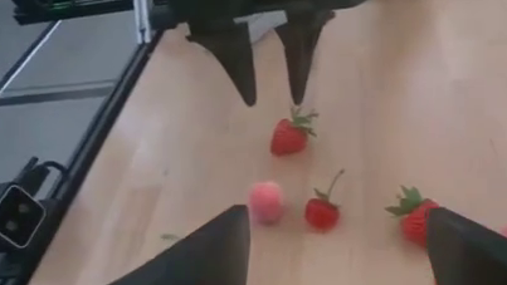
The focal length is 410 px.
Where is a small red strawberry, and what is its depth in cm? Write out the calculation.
Pixel: (293, 129)
Endpoints: (275, 128), (307, 136)
Size in pixels = √((307 - 275)² + (136 - 128)²) = 33 px
Actual size ≈ 3.1 cm
Depth = focal length × actual size / size in pixels = 410 × 3.1 / 33 = 38.5 cm
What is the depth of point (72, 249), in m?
0.360
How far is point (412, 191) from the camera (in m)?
0.314
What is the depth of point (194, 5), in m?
0.275
